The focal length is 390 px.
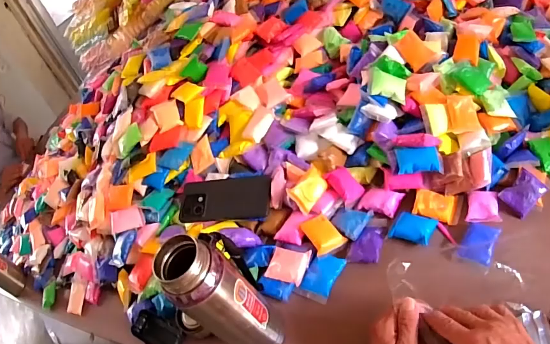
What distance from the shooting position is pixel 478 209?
20.39 inches

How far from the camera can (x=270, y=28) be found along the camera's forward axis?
2.643 feet

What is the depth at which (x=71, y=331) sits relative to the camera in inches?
61.29

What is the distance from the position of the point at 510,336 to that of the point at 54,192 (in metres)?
1.008

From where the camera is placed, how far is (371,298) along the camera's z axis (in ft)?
1.638

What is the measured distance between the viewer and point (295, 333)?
1.656 feet

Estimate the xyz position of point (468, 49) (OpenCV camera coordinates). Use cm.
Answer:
(32.2, -22.7, 59.7)

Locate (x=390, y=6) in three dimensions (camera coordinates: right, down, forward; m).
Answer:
(0.223, -0.354, 0.744)

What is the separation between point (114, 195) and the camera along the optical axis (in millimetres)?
715

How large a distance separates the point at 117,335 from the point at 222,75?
530 mm

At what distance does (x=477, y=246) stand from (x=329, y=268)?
214 millimetres

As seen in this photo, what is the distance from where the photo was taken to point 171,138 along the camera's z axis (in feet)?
2.395

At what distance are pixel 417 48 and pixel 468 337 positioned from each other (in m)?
0.491

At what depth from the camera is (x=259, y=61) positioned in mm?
800

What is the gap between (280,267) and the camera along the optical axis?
551 mm

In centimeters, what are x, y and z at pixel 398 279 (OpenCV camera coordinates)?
(13.4, 11.5, 39.8)

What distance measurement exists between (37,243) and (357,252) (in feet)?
2.628
